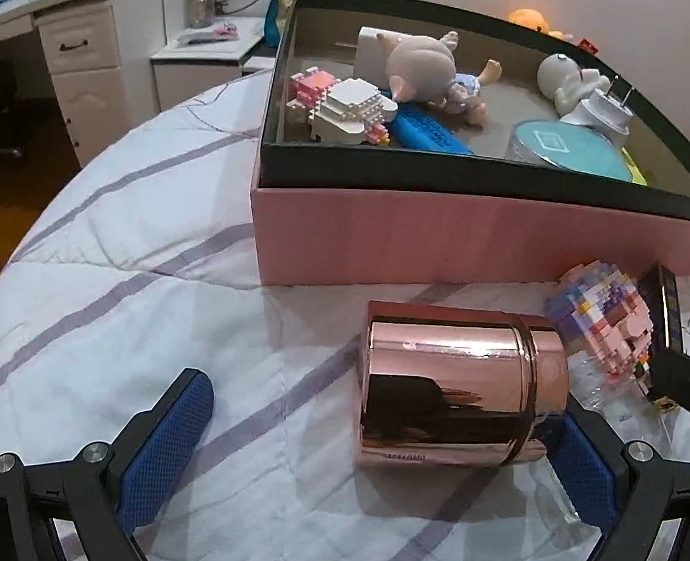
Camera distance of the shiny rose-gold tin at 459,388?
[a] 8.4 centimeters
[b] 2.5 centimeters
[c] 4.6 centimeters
a
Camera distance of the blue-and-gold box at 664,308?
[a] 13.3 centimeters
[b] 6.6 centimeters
a
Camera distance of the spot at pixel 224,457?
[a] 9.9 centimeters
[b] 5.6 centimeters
a
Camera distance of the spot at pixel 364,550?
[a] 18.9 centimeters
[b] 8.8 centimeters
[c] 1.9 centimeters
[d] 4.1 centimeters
b
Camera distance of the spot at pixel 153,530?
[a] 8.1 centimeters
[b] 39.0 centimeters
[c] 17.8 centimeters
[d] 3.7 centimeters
a
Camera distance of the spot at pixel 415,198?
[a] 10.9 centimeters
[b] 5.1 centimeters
a
